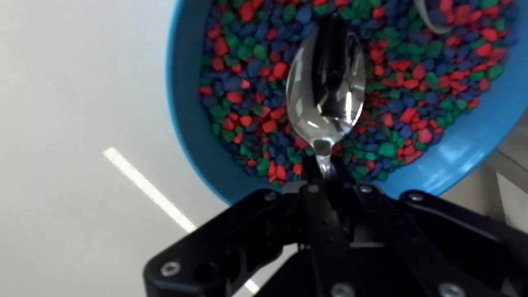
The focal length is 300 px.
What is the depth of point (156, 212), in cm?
23.4
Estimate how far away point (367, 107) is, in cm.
17.1
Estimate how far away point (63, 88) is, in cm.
17.3
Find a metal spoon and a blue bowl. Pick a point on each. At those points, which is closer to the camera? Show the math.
Metal spoon: pixel (327, 76), depth ≈ 14.6 cm
Blue bowl: pixel (477, 132), depth ≈ 16.7 cm
Compare the depths: 14.6 < 16.7
Closer: metal spoon
